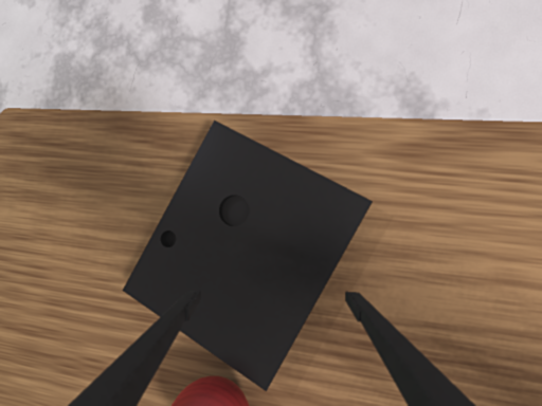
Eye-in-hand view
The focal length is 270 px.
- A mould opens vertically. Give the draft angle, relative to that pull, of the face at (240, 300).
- approximately 90°
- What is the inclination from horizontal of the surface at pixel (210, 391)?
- approximately 76°
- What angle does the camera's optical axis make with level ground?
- approximately 80°
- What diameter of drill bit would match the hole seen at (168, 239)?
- approximately 13 mm
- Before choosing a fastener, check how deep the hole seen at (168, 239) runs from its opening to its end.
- approximately 8 mm
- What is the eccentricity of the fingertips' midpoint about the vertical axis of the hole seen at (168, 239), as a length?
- approximately 91 mm
